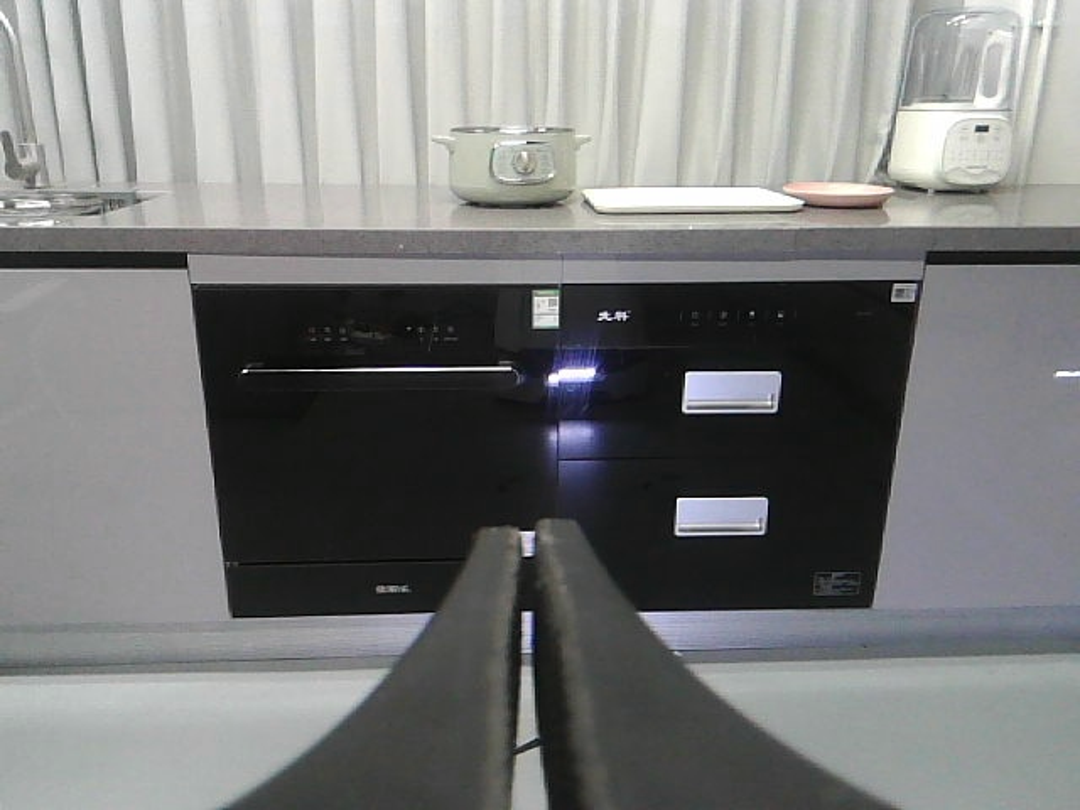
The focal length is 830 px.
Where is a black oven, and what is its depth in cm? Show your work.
Location: (706, 422)
Opposite edges: (212, 449), (893, 447)
Span in pixels = sqrt((893 - 212)^2 + (449 - 447)^2) = 681 px
True span: about 117.4 cm
Distance = focal length * true span / span in pixels = 830 * 117.4 / 681 = 143.1 cm
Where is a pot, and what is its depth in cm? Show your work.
Location: (500, 164)
Opposite edges: (511, 127), (511, 205)
Span in pixels = 205 - 127 = 78 px
True span: about 13.5 cm
Distance = focal length * true span / span in pixels = 830 * 13.5 / 78 = 143.7 cm
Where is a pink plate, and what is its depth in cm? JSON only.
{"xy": [827, 194], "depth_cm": 153.0}
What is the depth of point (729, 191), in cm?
171.0
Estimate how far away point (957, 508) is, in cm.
151.6
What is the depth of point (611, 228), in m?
1.338
